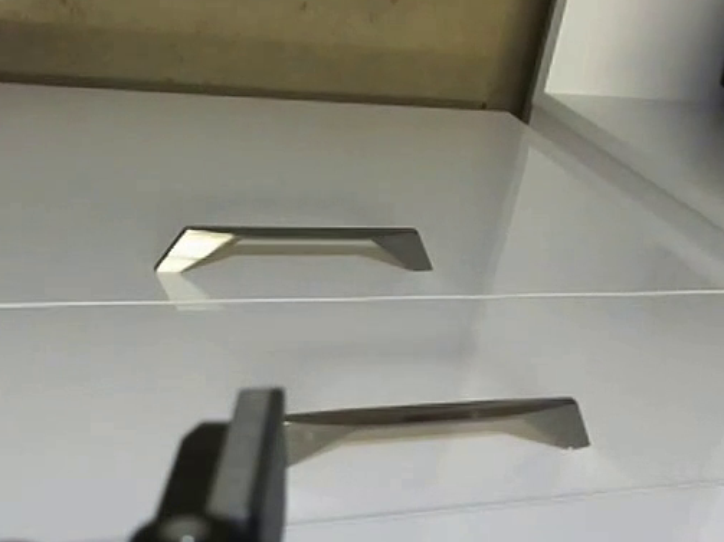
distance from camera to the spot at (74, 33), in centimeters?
About 101.0cm from the camera.
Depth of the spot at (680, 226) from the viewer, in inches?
32.2in or so.
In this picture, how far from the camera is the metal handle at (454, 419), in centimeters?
It's about 50.0cm away.
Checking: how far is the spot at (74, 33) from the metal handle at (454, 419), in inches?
About 26.3in, straight-line.
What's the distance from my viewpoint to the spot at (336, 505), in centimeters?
Depth: 43.1cm.
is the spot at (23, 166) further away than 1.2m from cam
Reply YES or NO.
NO
